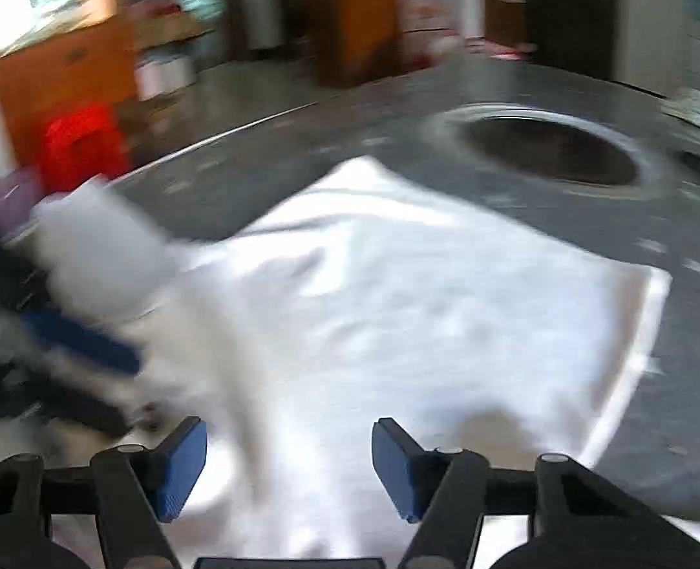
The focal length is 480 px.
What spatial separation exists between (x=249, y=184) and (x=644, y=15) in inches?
176.15

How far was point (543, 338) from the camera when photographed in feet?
0.847

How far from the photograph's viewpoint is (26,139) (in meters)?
1.618

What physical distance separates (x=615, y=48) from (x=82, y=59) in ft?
13.734

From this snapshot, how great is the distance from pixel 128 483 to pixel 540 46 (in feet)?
15.971

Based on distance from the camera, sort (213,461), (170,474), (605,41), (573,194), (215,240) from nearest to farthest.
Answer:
(170,474), (213,461), (215,240), (573,194), (605,41)

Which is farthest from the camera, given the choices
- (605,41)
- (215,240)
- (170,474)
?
(605,41)

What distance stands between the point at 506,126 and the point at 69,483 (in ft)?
2.065

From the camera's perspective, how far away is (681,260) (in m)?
0.335

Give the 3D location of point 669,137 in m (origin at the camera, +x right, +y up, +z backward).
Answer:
(0.517, 0.237, -0.616)

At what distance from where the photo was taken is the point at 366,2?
3.223 metres

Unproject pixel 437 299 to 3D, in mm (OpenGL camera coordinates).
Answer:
(53, -8, -288)

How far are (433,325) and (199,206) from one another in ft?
0.808

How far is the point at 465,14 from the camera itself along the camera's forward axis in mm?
3325

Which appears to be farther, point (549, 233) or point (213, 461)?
point (549, 233)

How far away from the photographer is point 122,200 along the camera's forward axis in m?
0.433

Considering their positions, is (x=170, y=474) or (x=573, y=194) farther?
(x=573, y=194)

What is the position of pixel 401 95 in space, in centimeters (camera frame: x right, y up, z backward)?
(8.5, 29.4, -70.6)

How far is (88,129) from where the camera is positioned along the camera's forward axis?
1.630m

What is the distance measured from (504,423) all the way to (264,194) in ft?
0.966

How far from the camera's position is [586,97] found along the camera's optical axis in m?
0.764

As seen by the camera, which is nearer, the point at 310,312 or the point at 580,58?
the point at 310,312

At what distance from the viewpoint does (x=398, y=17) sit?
3.533 meters
